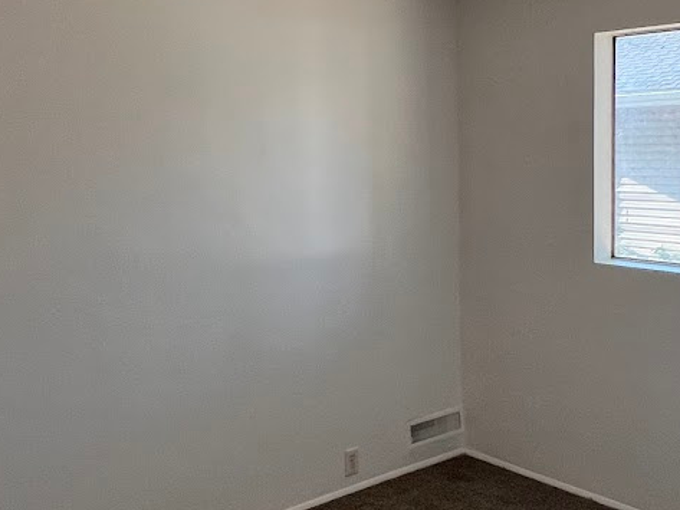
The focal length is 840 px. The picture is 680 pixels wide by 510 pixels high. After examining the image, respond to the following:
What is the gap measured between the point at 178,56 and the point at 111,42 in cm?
29

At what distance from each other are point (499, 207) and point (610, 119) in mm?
717

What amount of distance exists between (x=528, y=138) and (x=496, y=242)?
57 cm

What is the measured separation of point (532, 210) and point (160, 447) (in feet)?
6.68

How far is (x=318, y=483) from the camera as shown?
157 inches

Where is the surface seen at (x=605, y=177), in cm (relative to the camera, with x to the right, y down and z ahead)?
(124, -36, 385)

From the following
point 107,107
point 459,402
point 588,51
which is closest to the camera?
point 107,107

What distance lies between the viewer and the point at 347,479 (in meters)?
4.09

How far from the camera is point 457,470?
4343 mm

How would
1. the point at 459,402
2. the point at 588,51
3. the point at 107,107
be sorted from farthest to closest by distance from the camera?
the point at 459,402, the point at 588,51, the point at 107,107

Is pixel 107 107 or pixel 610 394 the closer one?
pixel 107 107

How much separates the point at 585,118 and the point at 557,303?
0.90 metres

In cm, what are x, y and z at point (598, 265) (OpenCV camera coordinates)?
(119, 4, 382)

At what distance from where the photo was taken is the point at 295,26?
367 cm

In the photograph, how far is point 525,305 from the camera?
418 centimetres

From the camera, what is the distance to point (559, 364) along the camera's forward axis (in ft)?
13.3

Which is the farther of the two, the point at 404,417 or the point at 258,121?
the point at 404,417

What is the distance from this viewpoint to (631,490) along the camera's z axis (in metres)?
3.80

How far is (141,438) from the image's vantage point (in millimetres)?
3384

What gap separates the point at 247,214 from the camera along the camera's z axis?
3610 mm

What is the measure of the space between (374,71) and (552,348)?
1603 mm

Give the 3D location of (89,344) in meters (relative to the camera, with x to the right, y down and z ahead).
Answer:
(-0.94, 0.33, 3.22)

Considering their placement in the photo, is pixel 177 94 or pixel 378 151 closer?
pixel 177 94
